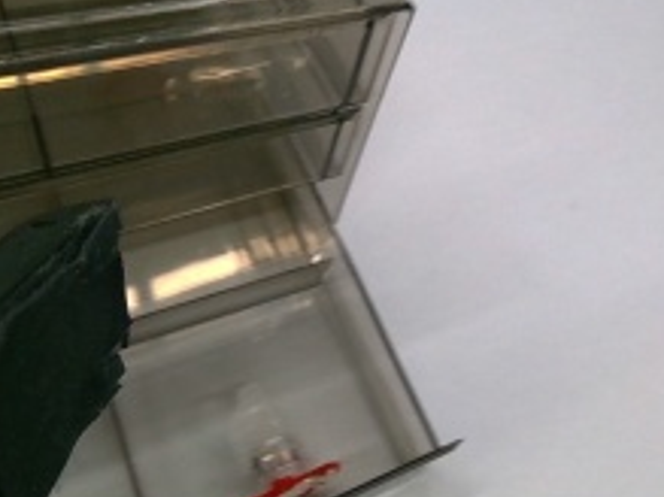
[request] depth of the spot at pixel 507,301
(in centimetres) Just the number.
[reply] 23.2
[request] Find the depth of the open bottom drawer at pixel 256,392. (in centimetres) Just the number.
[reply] 20.0
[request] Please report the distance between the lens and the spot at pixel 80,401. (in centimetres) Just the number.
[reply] 8.7
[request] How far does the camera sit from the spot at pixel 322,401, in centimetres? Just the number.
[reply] 20.2
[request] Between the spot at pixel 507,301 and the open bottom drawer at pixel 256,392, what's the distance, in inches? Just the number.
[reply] 3.7
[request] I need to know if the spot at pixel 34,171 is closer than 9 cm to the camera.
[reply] no
